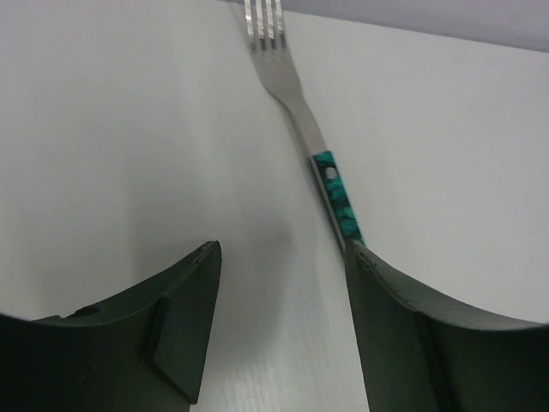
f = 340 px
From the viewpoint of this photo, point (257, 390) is 0.146 m away.
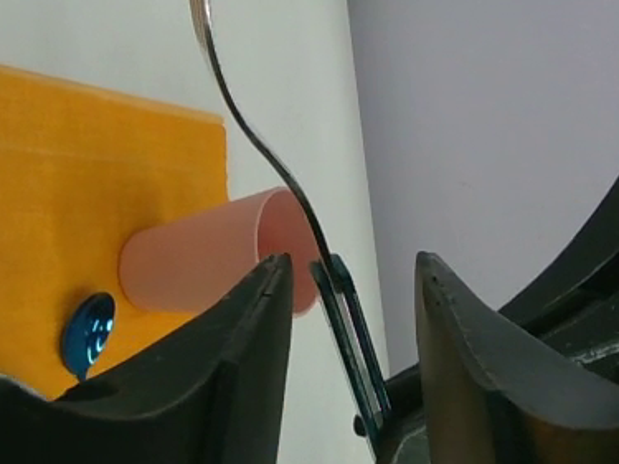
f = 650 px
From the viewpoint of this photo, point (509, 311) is 0.194 m away.
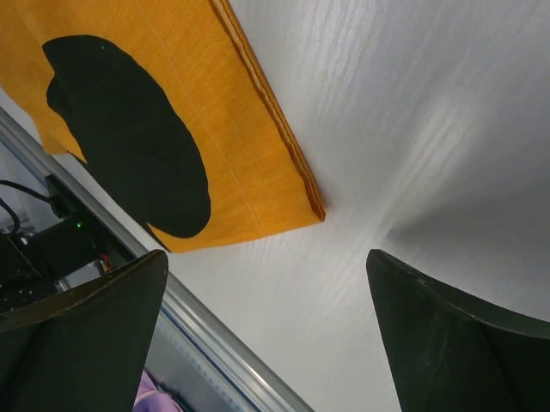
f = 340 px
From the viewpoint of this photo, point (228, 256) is 0.240 m away.
